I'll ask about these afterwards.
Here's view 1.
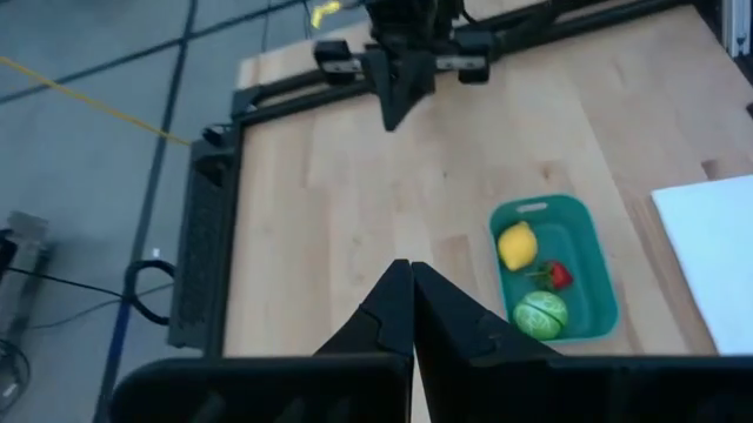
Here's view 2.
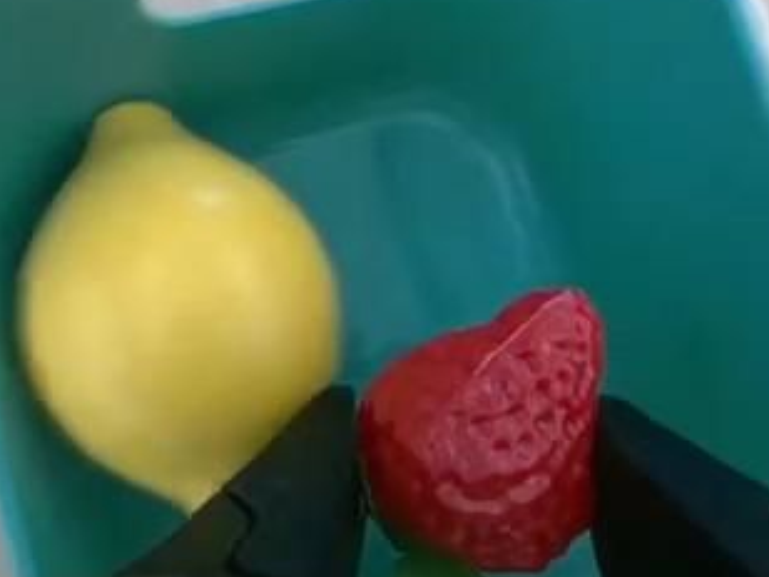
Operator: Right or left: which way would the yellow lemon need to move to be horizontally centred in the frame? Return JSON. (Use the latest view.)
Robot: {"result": "right"}
